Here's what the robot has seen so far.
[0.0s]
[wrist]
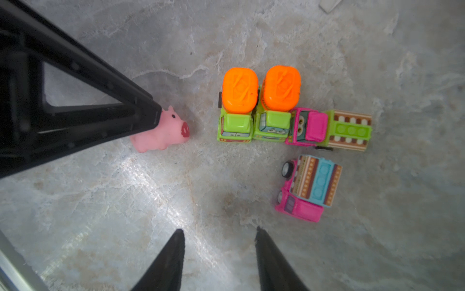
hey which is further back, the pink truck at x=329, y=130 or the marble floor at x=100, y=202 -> I'd go with the marble floor.
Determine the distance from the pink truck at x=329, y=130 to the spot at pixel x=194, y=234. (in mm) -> Approximately 134 millimetres.
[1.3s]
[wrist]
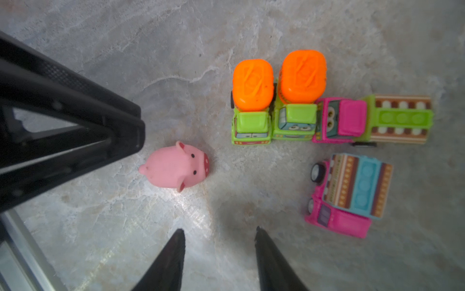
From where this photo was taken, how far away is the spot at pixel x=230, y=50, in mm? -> I'd say 141 millimetres.
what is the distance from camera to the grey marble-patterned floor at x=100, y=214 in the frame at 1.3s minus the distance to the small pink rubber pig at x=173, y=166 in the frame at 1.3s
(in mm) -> Depth difference is 35 millimetres.
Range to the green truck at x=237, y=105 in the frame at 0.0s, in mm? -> Roughly 113 millimetres from the viewpoint.
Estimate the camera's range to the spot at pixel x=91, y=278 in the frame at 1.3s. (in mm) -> Roughly 146 millimetres.
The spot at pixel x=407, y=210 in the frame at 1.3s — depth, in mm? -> The depth is 111 millimetres.
